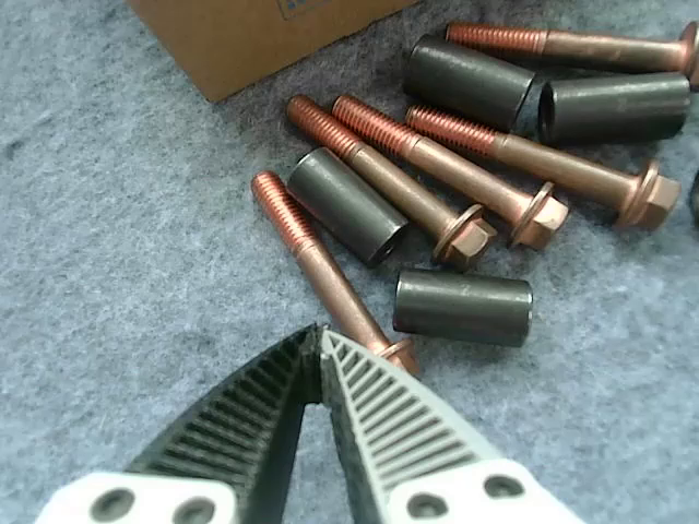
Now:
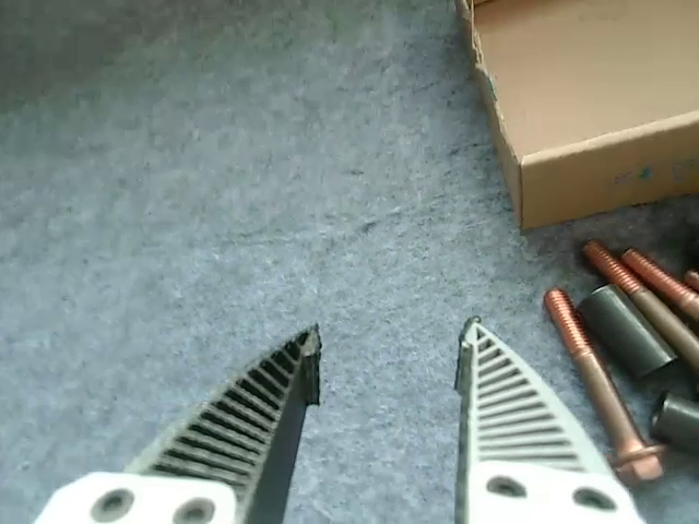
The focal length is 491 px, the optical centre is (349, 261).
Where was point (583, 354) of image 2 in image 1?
[304, 249]
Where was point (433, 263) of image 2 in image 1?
[108, 178]
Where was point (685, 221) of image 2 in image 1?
[399, 48]
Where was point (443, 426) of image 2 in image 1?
[160, 393]
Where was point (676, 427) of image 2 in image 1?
[417, 312]
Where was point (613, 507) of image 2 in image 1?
on the gripper
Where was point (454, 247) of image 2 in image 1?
[133, 148]
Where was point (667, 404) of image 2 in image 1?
[400, 286]
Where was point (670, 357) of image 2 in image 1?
[397, 225]
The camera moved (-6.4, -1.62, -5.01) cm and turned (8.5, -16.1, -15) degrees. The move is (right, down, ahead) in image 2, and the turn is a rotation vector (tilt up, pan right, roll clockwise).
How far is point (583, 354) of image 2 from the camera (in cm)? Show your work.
Same point in image 1: (304, 249)
Lens distortion: small
With the camera's turn undone = (304, 249) rotated by (-8.5, 16.1, 15) degrees = (437, 329)
Disparity in x = 437 − 583 = -146 px
Pixels from centre = 437 − 349 = 88 px
Depth = (focal length × move right − pixels from centre × move ahead) ÷ disparity = (491 × (-6.4) − 88 × (-5.01)) ÷ (-146) = (-3142.4 − (-440.88)) ÷ (-146) = -2701.52 ÷ (-146) = 18.5 cm
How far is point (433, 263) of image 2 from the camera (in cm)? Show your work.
Same point in image 1: (108, 178)
Lens distortion: small
With the camera's turn undone = (108, 178) rotated by (-8.5, 16.1, 15) degrees = (281, 219)
Disparity in x = 281 − 433 = -152 px
Pixels from centre = 281 − 349 = -68 px
Depth = (focal length × move right − pixels from centre × move ahead) ÷ disparity = (491 × (-6.4) − (-68) × (-5.01)) ÷ (-152) = (-3142.4 − 340.68) ÷ (-152) = -3483.08 ÷ (-152) = 22.9 cm
